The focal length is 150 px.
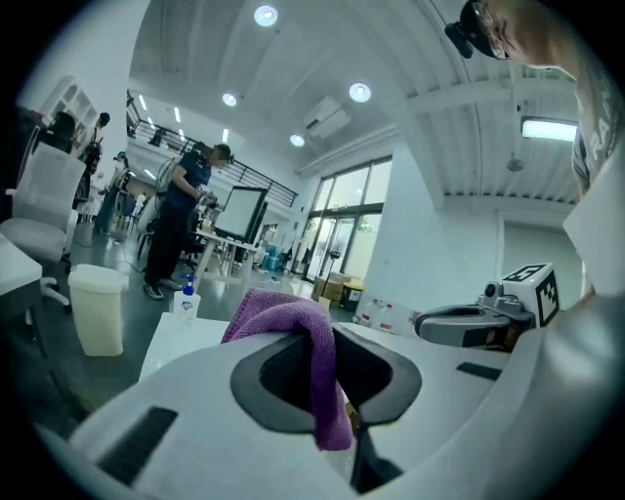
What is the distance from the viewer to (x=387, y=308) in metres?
1.92

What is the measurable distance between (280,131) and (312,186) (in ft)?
8.70

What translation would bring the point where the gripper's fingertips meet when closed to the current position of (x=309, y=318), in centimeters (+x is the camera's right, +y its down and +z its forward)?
(-1.3, -1.0, -2.2)

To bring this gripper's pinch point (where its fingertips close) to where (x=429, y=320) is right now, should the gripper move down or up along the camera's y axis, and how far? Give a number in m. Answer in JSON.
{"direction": "down", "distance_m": 0.024}

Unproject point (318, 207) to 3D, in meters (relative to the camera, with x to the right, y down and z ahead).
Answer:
(0.045, -1.677, 5.692)

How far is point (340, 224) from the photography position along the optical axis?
14.988ft

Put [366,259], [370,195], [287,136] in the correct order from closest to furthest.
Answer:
1. [366,259]
2. [370,195]
3. [287,136]

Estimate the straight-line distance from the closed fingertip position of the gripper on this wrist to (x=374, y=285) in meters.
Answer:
3.12

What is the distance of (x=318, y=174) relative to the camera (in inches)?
243.44

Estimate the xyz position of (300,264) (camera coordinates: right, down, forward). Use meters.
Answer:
(-0.623, 0.509, 5.245)

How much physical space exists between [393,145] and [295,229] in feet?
15.07

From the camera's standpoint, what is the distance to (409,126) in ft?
3.63

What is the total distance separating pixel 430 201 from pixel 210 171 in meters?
3.56

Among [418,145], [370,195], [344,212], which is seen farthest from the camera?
[344,212]

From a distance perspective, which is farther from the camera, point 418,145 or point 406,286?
point 406,286

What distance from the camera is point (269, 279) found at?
11.729 ft

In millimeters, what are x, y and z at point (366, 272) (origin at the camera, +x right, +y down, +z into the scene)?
(1074, 505, 3138)

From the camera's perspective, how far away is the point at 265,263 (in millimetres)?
5075

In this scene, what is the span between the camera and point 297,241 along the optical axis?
5.69m

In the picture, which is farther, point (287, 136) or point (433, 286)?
point (287, 136)

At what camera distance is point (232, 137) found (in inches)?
175.84

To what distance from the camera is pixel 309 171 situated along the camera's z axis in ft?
20.47

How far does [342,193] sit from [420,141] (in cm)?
378.1

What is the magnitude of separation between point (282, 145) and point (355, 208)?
4.38 m

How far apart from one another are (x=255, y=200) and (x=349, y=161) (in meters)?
5.02

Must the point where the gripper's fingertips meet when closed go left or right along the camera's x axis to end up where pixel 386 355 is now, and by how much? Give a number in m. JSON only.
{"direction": "right", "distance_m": 0.025}

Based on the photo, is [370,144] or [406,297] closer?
[406,297]
